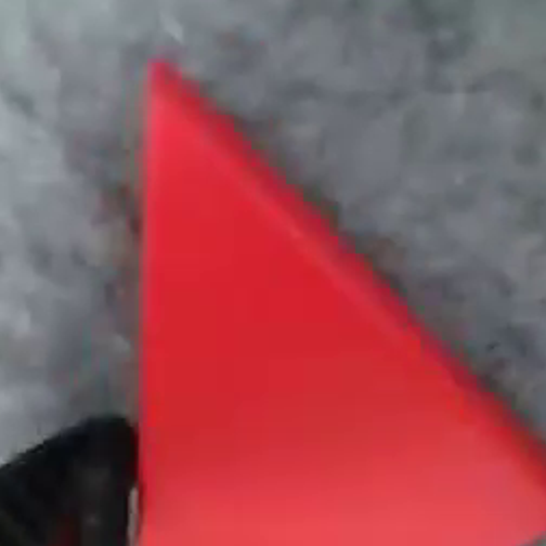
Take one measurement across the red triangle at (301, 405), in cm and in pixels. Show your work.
Physical size ≈ 4.1 cm
Endpoints: (140, 403), (504, 409)
Size in pixels = sqrt((504 - 140)^2 + (409 - 403)^2) = 364 px
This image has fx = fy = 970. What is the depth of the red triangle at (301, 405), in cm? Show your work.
Distance from the camera = focal length * physical size / size in pixels = 970 * 4.1 / 364 = 10.9 cm
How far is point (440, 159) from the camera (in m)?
0.098
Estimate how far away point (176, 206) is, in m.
0.098
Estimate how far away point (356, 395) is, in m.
0.106
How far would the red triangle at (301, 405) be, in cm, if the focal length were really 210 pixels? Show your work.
Distance from the camera = focal length * physical size / size in pixels = 210 * 4.1 / 364 = 2.4 cm
